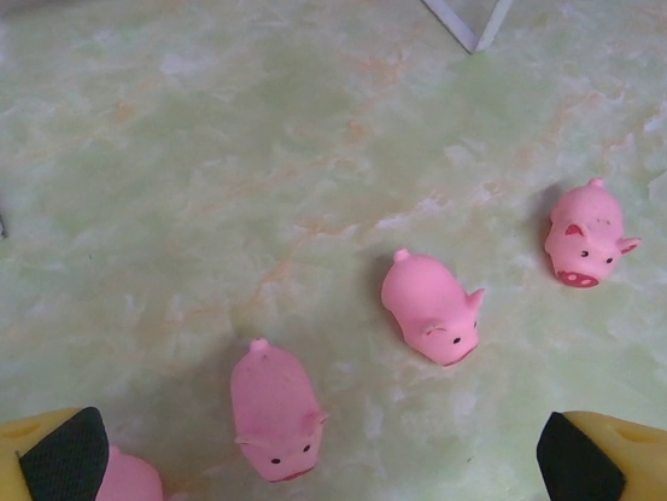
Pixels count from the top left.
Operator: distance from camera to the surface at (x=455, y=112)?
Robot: 26.9 centimetres
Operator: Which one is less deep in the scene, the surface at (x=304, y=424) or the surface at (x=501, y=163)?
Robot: the surface at (x=304, y=424)
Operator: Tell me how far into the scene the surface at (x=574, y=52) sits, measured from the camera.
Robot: 30.5 centimetres
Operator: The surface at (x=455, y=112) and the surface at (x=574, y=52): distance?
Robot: 10.4 centimetres
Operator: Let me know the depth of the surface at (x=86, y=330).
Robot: 19.1 centimetres
